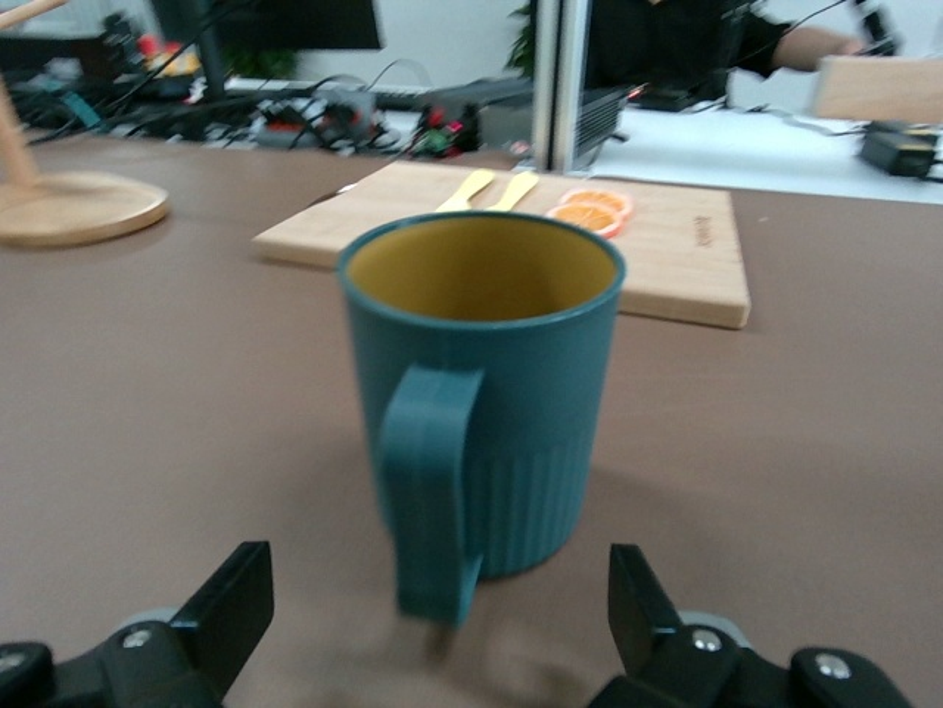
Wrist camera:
### What is the longest measurement of the cup seen at 482,310?
I'd say 0.120 m.

### Before I do anything, I need to know how wide the cup seen at 482,310 is.
Approximately 0.069 m.

### If I'm looking through this camera, how far away is the cup seen at 482,310?
It's about 0.209 m away.

